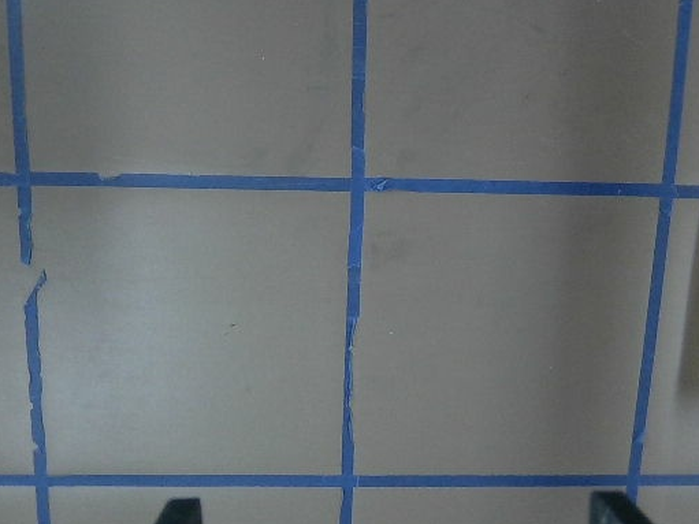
The point at (264, 375) appears at a camera distance of 50 centimeters.
The point at (647, 282) appears at a camera distance of 50 centimeters.
The photo places the point at (458, 519) at a depth of 52 centimeters.
From where the picture was taken, the point at (560, 262) is about 49 centimeters away.
The distance from the camera to the point at (367, 163) is 47 centimeters.
The point at (264, 375) and the point at (367, 163) are 18 centimeters apart.
From the viewpoint of this photo, the point at (300, 311) is 49 centimeters away.
